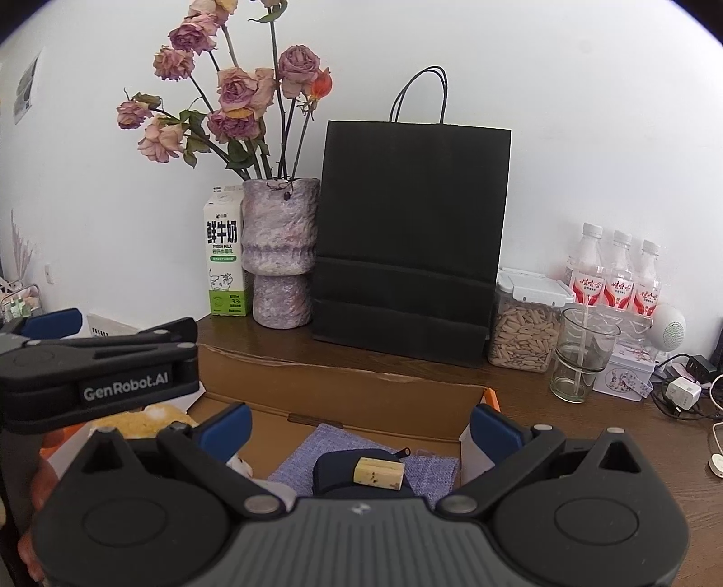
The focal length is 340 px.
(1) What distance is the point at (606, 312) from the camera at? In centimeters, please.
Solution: I'd estimate 43.4 cm.
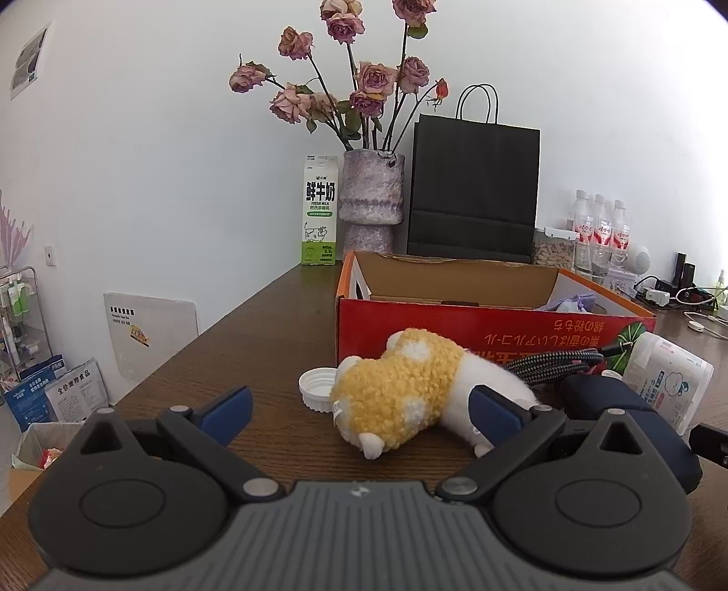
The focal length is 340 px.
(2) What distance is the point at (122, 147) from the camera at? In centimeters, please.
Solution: I'd estimate 79.0 cm.
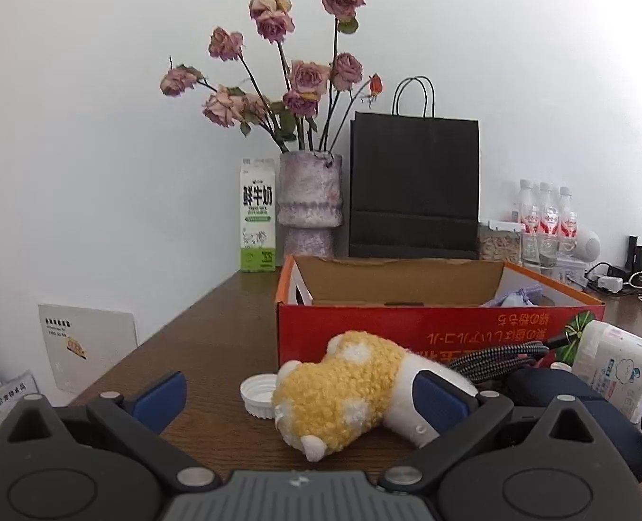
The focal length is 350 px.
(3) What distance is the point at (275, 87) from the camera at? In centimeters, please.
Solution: I'd estimate 75.9 cm.
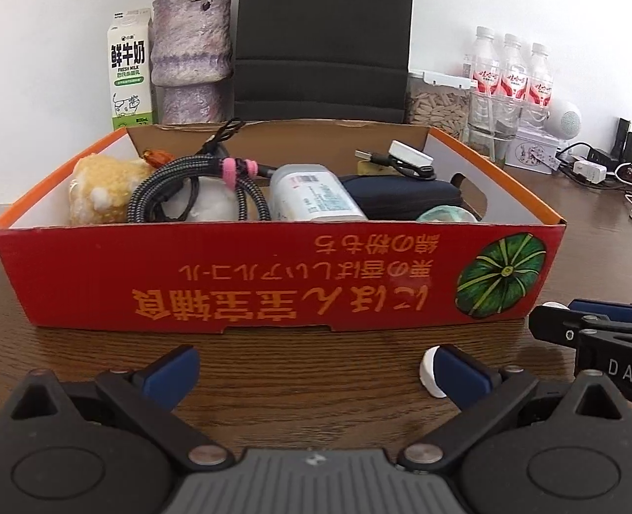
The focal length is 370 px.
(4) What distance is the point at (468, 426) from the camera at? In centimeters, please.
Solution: I'd estimate 6.6 cm.
